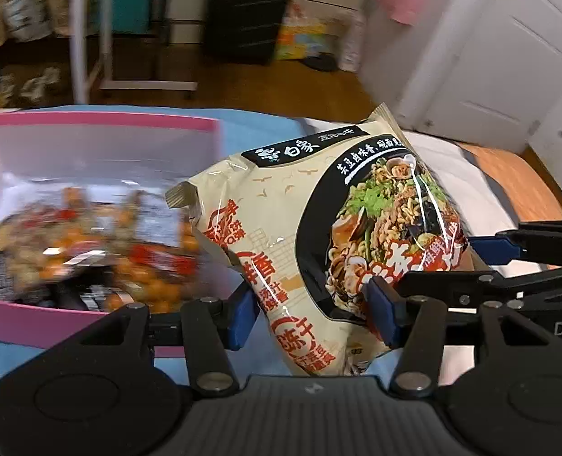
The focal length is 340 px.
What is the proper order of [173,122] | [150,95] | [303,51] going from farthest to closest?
[303,51]
[150,95]
[173,122]

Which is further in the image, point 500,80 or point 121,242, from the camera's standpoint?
point 500,80

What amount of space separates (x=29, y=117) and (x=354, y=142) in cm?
32.3

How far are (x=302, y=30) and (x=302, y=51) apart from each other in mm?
124

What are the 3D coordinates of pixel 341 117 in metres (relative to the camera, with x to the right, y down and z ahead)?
(0.259, -0.477, 1.384)

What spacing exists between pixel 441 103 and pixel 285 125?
114.5 cm

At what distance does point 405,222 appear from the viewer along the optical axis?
0.165 meters

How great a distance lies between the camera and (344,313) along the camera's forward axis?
0.142m

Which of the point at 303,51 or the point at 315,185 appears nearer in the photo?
the point at 315,185

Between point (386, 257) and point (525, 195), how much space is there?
602 millimetres

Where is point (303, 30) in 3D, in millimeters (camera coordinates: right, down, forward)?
(95, -980, 1476)

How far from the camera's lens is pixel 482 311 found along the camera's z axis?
0.085 meters

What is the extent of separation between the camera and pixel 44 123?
27.7cm

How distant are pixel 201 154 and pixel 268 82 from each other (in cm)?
119.9

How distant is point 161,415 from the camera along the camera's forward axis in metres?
0.053

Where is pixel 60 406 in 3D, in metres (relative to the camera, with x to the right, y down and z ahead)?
(-0.044, 0.035, 0.049)

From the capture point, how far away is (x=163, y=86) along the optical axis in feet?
3.781

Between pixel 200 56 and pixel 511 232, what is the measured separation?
5.155 feet

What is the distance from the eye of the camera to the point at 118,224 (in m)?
0.288

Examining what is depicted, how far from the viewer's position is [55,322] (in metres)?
0.191

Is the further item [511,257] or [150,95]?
[150,95]

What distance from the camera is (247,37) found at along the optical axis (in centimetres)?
132.5

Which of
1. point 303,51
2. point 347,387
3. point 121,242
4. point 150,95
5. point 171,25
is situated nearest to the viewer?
point 347,387
